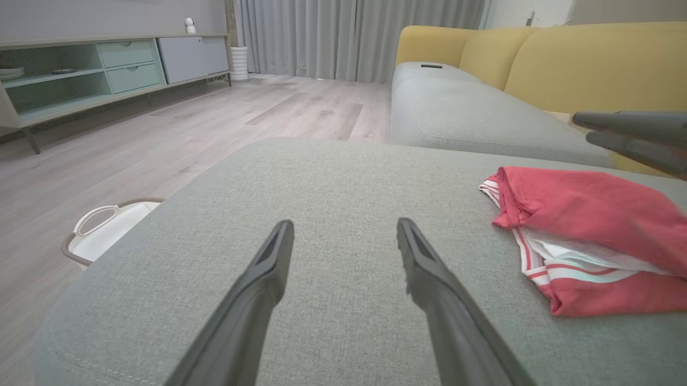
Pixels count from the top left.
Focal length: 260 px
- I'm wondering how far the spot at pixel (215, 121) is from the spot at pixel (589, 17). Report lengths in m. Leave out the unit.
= 2.26
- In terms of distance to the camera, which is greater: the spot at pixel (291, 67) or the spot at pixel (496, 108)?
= spot at pixel (291, 67)
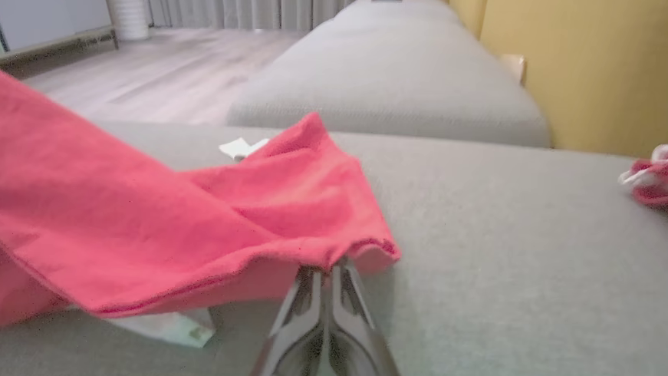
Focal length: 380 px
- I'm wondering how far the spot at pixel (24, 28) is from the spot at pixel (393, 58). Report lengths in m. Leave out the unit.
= 2.33
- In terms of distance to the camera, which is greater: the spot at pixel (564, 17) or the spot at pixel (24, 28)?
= spot at pixel (24, 28)
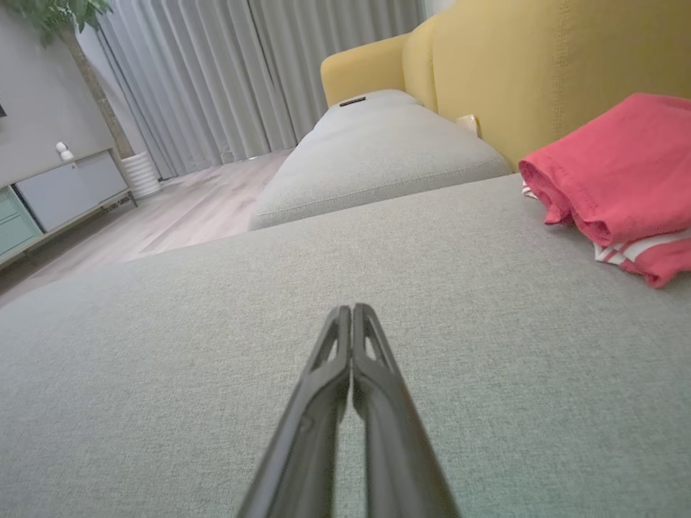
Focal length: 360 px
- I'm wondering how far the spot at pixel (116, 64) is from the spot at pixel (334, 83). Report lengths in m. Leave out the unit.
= 2.40
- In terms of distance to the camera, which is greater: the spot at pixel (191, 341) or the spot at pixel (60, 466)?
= spot at pixel (191, 341)
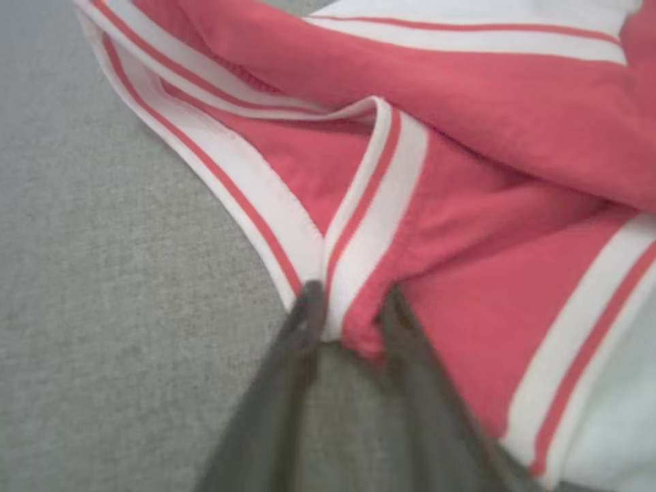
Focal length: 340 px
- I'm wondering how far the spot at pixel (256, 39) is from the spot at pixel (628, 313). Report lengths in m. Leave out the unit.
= 0.14
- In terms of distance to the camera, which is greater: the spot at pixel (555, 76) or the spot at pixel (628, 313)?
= spot at pixel (555, 76)
